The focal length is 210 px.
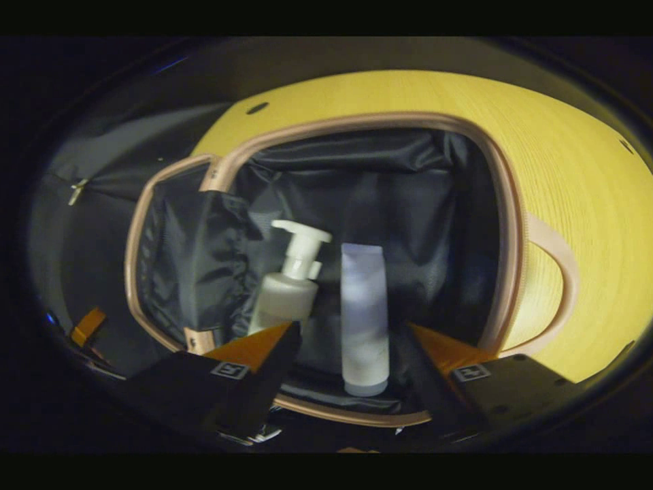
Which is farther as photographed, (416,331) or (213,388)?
(416,331)

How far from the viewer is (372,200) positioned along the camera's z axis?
0.20 metres

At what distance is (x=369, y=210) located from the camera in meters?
0.20

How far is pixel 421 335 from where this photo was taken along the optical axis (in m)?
0.12

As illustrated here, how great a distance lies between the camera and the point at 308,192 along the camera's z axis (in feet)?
0.72

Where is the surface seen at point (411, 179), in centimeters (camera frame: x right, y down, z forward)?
(8.3, -7.7, 18.3)

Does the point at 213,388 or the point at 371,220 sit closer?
the point at 213,388

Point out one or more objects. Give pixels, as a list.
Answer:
- tube (364, 320)
- white pump bottle (286, 292)
- yellow wooden table (591, 204)
- loop handle (571, 277)

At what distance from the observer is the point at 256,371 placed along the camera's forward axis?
74 millimetres

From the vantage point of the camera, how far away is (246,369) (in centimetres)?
7.1

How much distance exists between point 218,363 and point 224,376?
0.01m

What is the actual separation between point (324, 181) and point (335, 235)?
0.07 m

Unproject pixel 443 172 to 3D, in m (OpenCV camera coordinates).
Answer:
(0.114, -0.086, 0.169)

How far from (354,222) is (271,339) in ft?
0.46

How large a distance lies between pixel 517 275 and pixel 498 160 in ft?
0.33

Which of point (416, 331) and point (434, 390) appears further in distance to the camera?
point (416, 331)

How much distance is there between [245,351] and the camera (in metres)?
0.10

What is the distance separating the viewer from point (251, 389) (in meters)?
0.06
